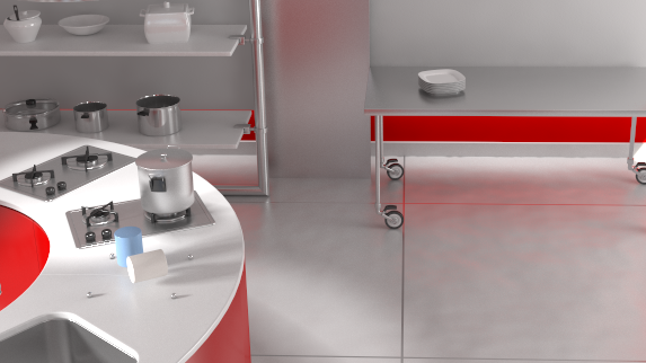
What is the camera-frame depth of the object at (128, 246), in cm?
305.0
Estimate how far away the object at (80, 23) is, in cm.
543.8
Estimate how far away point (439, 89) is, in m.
5.230
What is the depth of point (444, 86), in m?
5.222
